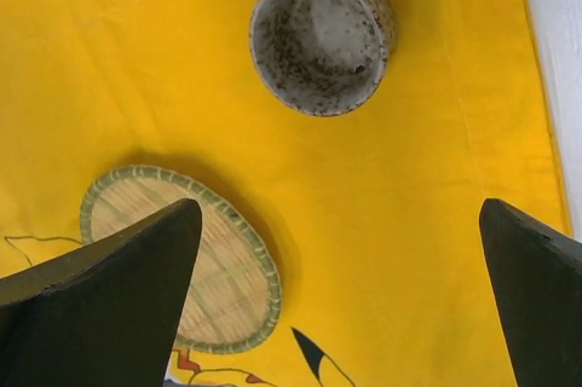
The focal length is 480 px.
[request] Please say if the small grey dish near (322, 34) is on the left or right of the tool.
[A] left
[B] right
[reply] A
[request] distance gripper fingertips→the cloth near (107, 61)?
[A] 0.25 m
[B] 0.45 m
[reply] A
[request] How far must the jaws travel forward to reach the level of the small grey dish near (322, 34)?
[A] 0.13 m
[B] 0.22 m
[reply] A
